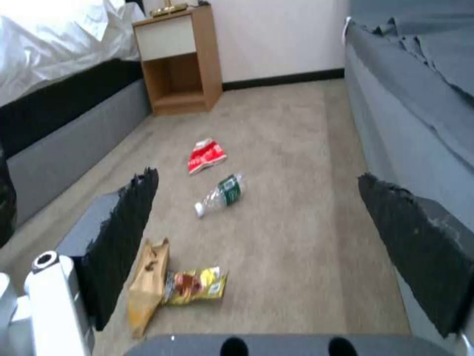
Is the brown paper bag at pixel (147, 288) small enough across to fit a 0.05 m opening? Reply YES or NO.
NO
